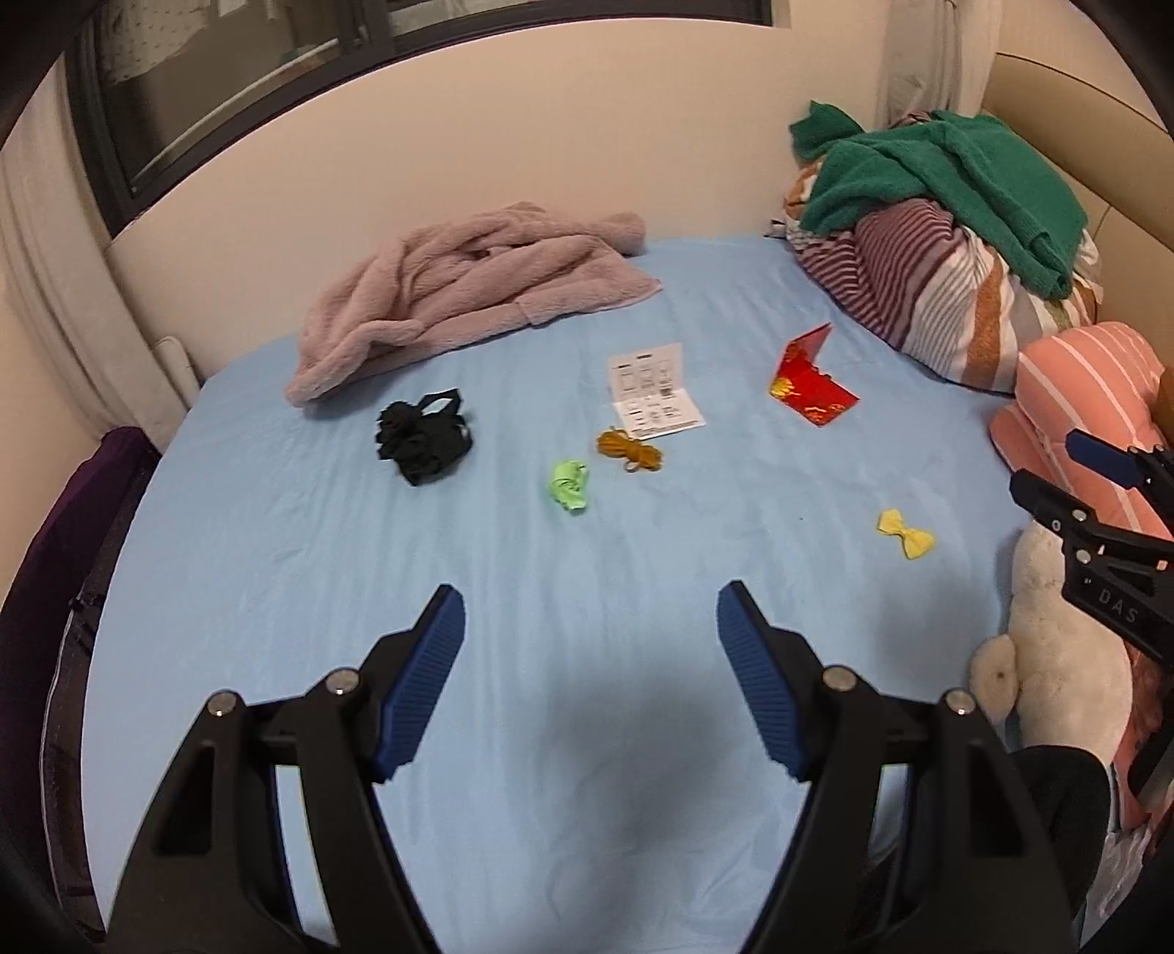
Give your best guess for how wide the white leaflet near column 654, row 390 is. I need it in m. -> Close to 0.089 metres.
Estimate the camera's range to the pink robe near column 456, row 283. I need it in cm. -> 62.9 centimetres from the camera.
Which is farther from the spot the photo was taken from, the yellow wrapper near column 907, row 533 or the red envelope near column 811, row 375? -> That's the red envelope.
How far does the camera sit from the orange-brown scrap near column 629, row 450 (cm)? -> Roughly 45.7 centimetres.
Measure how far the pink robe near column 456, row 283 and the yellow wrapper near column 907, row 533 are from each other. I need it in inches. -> It's about 26.9 inches.
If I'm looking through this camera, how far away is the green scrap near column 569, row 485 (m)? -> The green scrap near column 569, row 485 sits about 0.428 metres away.
